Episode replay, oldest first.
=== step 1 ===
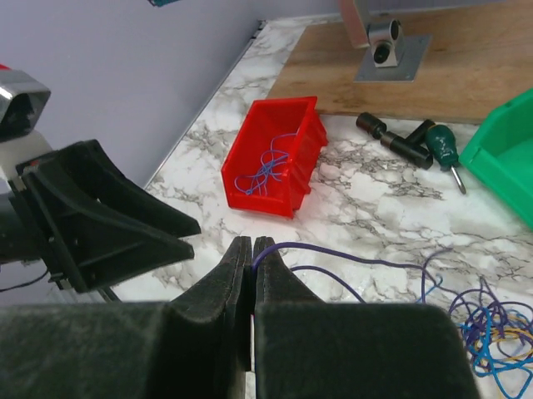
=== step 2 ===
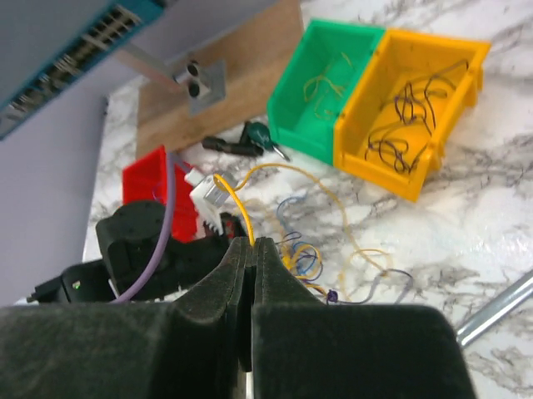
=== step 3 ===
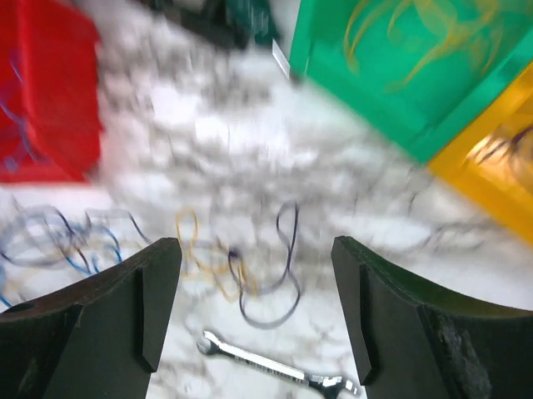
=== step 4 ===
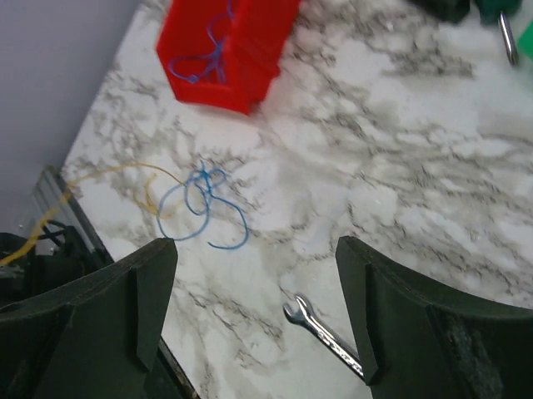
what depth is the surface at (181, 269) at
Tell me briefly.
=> The camera is 37.8 cm from the surface at (181, 269).
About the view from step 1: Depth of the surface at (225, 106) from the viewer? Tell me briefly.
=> It's roughly 71.7 cm from the lens.
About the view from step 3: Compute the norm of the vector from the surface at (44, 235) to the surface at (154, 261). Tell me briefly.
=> Around 34.0 cm.
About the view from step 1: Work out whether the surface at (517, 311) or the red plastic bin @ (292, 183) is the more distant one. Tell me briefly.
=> The red plastic bin @ (292, 183) is the farther one.
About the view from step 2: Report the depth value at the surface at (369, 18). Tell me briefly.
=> The surface at (369, 18) sits about 51.5 cm away.
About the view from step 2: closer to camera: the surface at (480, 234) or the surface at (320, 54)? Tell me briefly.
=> That would be the surface at (480, 234).
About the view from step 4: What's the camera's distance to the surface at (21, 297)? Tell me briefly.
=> The depth is 39.2 cm.
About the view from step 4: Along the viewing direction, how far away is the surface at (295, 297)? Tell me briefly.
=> 28.9 cm from the camera.
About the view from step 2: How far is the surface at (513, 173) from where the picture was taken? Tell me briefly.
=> It's 36.6 cm away.
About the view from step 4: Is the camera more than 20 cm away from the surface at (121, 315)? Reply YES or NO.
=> NO
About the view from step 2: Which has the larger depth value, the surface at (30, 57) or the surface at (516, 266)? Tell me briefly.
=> The more distant is the surface at (30, 57).
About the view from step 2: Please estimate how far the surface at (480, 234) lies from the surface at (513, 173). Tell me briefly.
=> Estimated: 7.8 cm.
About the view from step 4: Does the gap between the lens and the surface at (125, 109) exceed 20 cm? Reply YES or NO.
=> YES
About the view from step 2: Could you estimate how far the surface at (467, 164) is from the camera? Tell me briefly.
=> 39.3 cm, roughly.
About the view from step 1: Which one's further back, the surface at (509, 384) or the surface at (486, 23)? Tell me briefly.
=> The surface at (486, 23) is further.
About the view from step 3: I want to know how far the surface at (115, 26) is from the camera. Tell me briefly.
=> It's about 32.4 cm away.
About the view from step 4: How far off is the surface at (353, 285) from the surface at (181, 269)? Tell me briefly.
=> Close to 28.8 cm.
